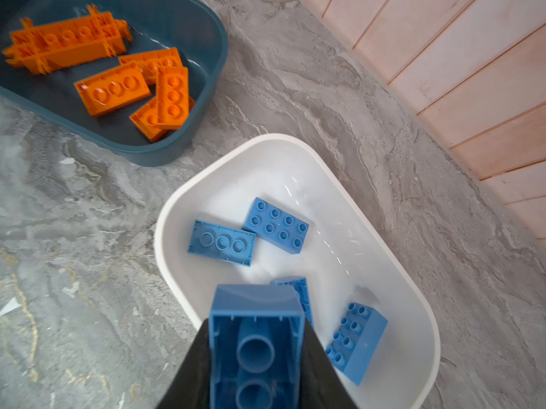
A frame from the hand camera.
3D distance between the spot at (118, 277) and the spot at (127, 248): 2.6 centimetres
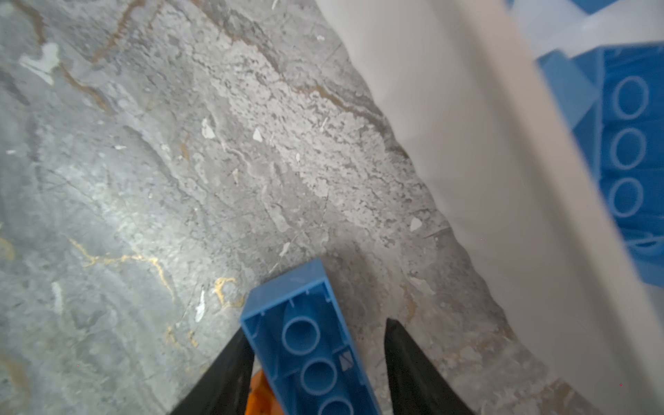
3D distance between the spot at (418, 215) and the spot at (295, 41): 8.5 centimetres
